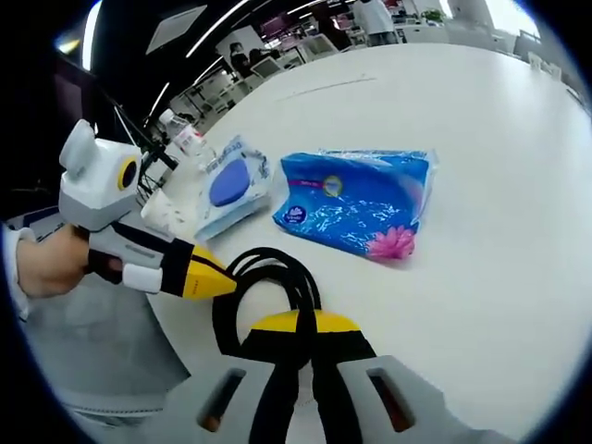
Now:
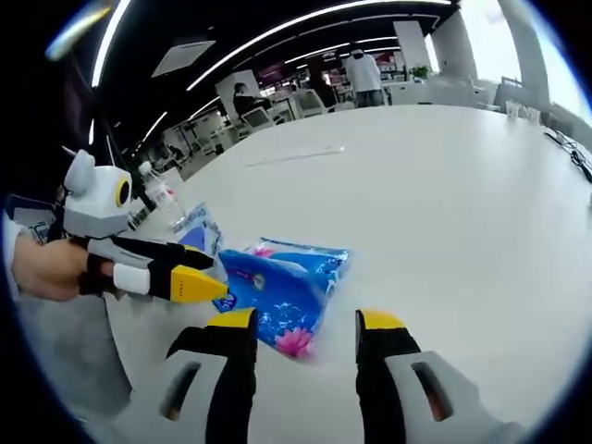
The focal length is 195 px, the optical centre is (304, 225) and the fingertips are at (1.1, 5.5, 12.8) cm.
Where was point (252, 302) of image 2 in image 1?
[326, 211]
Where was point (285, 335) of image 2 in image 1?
[377, 238]
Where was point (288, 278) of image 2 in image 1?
[370, 174]
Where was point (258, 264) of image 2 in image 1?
[332, 164]
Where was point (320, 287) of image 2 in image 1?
[413, 176]
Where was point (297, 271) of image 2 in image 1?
[379, 166]
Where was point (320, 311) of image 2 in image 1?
[414, 204]
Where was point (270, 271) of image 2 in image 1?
[348, 170]
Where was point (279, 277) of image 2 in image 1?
[359, 175]
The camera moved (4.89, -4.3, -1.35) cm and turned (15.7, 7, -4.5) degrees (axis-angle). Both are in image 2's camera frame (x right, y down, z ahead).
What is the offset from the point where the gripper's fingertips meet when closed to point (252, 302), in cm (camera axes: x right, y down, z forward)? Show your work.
In image 1: (326, 211)
Lens distortion: too large to triangulate
Depth ≈ 17.5 cm
Right of the camera ≈ -5.2 cm
Down from the camera ≈ 7.6 cm
Offset = (right, down, depth) − fingertips = (-5.2, 7.6, 17.5) − (1.1, 5.5, 12.8) = (-6.3, 2.1, 4.7) cm
Would the fingertips close on that exact spot? no
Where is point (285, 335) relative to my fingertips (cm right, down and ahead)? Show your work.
In image 1: (377, 238)
Lens distortion: too large to triangulate
Depth ≈ 14.1 cm
Right of the camera ≈ -1.6 cm
Down from the camera ≈ 9.1 cm
Offset = (right, down, depth) − fingertips = (-1.6, 9.1, 14.1) − (1.1, 5.5, 12.8) = (-2.7, 3.6, 1.3) cm
Would the fingertips close on that exact spot? no
